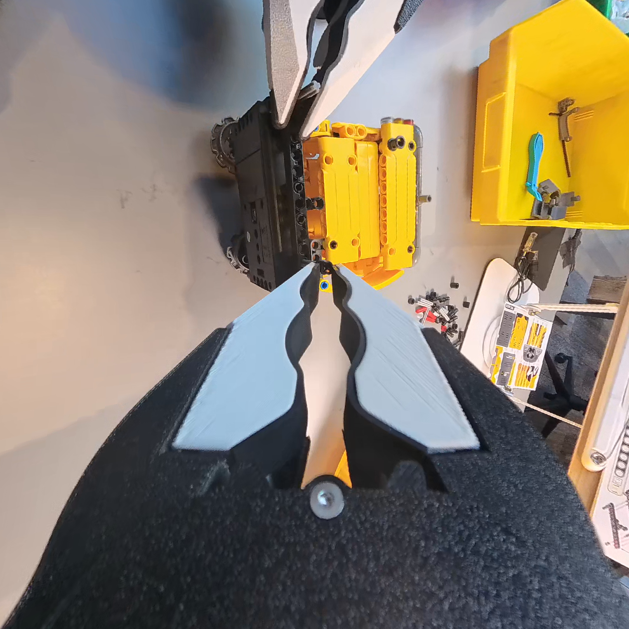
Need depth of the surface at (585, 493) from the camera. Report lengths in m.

About 0.310 m.

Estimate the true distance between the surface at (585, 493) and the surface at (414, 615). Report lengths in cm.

About 39.9 cm.

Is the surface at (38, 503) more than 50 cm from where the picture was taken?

Nope.

